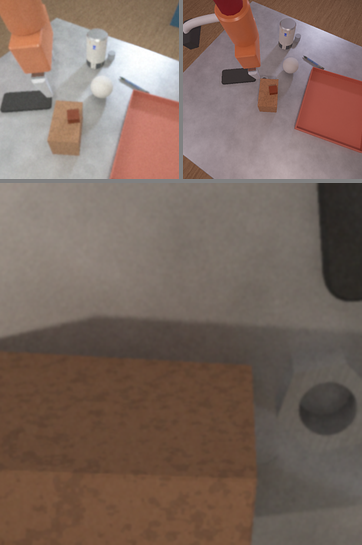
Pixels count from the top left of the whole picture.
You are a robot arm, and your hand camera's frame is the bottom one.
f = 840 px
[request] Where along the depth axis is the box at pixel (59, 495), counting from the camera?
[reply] approx. 0.239 m
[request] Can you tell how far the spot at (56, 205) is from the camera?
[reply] approx. 0.292 m
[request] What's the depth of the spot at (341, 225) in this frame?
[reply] approx. 0.280 m
